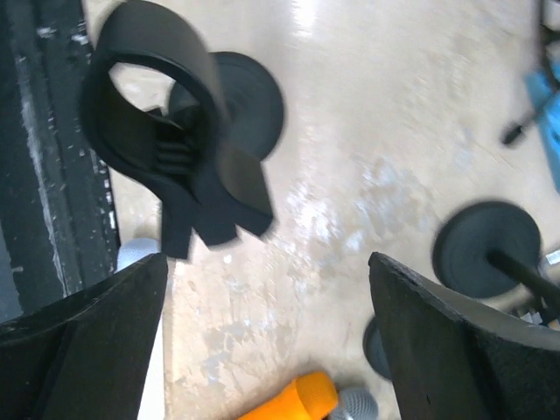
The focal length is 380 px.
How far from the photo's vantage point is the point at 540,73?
34.9 centimetres

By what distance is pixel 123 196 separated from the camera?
373mm

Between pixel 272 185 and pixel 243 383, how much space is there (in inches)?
9.26

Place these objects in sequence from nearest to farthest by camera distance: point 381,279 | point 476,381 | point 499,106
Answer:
1. point 476,381
2. point 381,279
3. point 499,106

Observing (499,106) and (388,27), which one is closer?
(388,27)

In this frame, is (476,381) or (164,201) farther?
(164,201)

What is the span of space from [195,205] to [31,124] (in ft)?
0.96

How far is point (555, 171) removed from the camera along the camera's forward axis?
0.38 metres

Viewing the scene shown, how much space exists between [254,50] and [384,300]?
11.16 inches

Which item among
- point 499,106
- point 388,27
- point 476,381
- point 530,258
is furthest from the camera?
point 530,258

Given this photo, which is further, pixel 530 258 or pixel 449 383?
pixel 530 258

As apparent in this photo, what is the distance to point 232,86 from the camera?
340mm

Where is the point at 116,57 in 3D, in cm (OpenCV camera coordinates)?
(-4.3, -4.1, 10.0)

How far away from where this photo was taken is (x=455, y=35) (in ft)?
1.14

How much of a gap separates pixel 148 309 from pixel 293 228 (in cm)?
27.3

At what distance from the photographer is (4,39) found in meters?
0.33

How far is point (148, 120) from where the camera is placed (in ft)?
0.47

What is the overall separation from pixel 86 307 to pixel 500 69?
40.1 cm

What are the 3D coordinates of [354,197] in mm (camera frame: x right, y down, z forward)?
(74, -13, 383)

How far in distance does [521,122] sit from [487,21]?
0.317 ft

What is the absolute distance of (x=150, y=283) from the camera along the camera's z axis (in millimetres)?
123

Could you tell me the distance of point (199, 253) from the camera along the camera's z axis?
39.2cm

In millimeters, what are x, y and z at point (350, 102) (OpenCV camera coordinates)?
(66, -100, 360)
